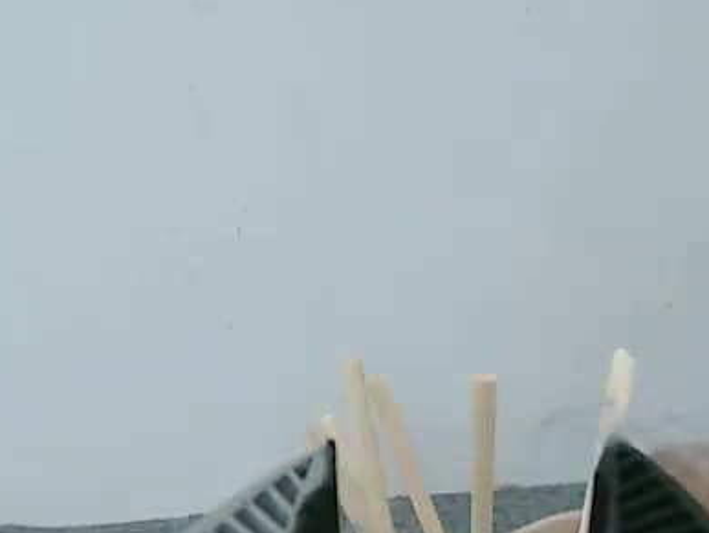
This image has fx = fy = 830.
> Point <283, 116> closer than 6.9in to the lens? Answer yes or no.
No
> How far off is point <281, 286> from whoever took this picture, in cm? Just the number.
46.5
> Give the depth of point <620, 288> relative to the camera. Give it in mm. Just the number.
498
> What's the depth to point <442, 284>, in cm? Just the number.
47.9
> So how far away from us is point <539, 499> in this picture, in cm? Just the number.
49.3
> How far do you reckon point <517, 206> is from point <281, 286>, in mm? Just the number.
141
